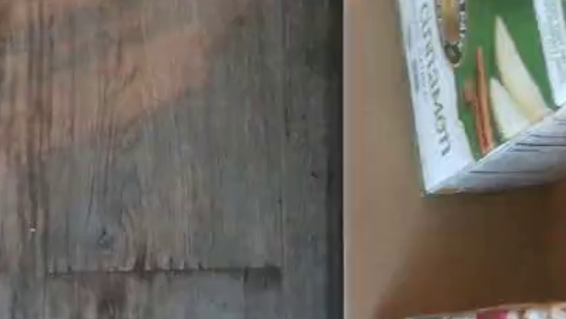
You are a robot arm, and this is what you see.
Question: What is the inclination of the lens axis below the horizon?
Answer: 77°.

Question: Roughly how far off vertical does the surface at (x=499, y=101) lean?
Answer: 3°.

